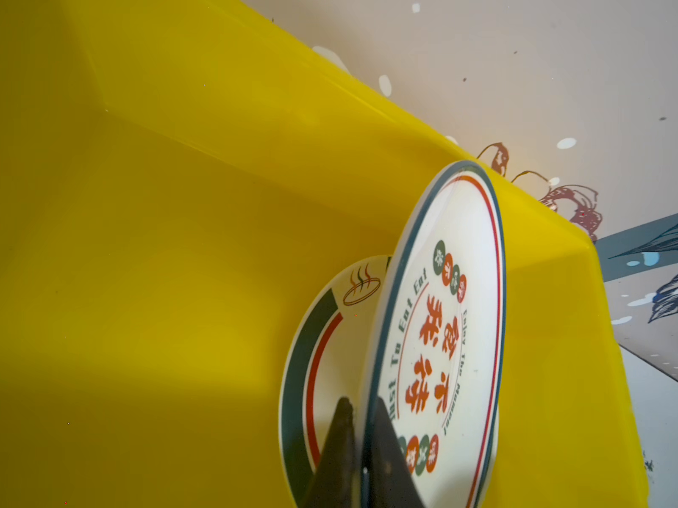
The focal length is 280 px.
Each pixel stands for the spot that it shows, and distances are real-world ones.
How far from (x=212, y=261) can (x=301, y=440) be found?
0.105m

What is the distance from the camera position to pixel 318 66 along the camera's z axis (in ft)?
0.434

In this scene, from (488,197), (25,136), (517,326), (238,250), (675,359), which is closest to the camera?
(25,136)

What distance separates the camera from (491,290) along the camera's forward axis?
0.195 meters

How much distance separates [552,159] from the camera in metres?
0.210

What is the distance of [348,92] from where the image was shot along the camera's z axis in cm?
13.8

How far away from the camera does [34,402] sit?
0.438ft

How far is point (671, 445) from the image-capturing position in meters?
0.398

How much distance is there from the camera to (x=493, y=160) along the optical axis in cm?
22.4

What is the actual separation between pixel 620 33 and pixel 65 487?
0.332 meters

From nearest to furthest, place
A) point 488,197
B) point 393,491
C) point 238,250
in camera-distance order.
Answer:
point 393,491
point 488,197
point 238,250

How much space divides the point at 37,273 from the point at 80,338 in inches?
1.35

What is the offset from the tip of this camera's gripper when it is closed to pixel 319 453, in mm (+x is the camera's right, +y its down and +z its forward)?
(-14, 37, 39)

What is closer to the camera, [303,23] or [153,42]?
[153,42]

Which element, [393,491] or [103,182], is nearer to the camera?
[393,491]

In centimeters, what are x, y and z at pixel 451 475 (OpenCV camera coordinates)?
(6.7, 12.2, 16.6)

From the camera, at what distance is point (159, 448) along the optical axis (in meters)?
0.147

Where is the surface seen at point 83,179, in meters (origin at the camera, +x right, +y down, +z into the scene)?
(-0.133, -0.037, 0.160)

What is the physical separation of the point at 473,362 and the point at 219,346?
0.533 ft

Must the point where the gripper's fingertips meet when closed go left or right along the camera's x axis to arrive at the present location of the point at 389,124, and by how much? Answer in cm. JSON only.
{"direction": "right", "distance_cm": 2.1}

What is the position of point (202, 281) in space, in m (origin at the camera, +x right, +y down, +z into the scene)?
(-0.079, 0.015, 0.173)

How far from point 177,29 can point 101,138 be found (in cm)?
7.8

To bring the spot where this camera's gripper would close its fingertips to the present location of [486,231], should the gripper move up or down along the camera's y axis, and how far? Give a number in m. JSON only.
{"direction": "up", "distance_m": 0.062}

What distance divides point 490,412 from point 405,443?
106 mm

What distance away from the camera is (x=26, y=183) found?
135 millimetres

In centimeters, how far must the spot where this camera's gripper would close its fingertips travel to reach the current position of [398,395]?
3.0
